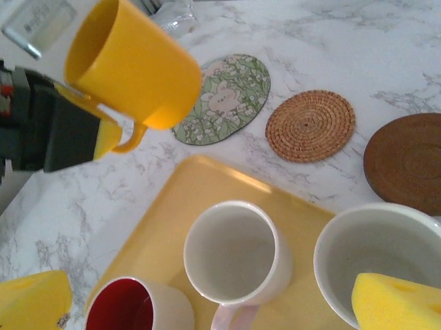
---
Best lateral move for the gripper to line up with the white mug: right.
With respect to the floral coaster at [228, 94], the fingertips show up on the left side of the frame.
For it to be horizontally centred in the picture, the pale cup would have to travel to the left.
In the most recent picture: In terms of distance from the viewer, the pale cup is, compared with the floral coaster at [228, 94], closer.
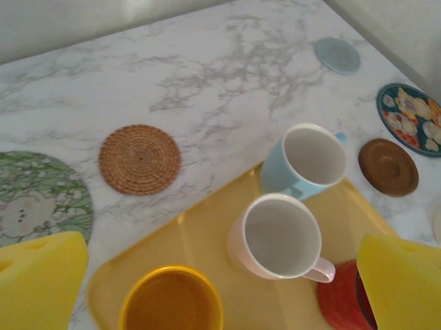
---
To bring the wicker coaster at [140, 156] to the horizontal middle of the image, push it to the right.
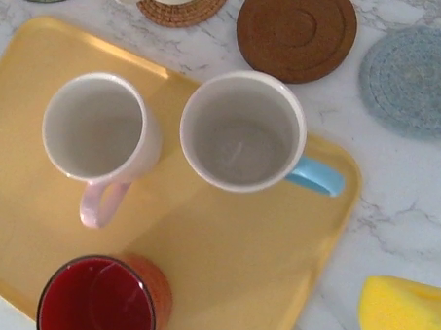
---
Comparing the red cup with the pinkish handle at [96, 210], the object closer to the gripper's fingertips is the pinkish handle.
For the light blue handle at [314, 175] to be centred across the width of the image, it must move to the left.
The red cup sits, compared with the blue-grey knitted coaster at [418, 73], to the left in the photo.
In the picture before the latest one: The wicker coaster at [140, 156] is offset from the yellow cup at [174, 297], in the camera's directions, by 5.8 cm to the left, 15.6 cm up and 7.3 cm forward.
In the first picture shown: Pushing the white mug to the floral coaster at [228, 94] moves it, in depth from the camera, farther
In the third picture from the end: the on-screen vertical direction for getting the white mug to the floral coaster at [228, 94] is up
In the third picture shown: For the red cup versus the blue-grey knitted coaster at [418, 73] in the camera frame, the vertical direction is down.
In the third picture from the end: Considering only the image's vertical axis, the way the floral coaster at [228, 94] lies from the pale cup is up.
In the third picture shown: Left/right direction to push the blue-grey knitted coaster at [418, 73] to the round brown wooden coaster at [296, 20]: left.
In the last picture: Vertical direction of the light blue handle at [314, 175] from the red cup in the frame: up
